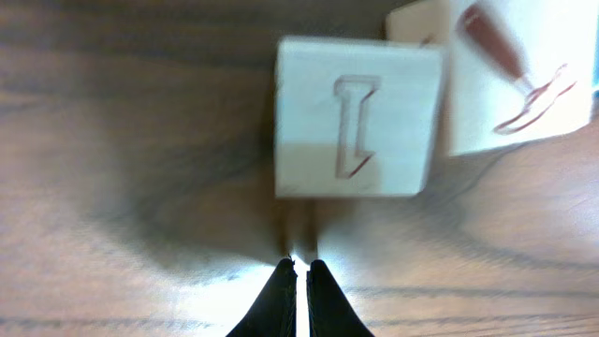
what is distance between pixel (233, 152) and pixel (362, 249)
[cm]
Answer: approx. 5.5 centimeters
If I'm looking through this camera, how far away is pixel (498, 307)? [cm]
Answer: approx. 12.0 centimeters
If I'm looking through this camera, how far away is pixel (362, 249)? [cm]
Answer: approx. 10.5 centimeters
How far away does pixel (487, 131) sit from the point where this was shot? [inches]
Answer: approx. 2.4 inches
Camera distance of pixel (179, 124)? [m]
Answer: approx. 0.083 meters
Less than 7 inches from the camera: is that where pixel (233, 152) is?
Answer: yes
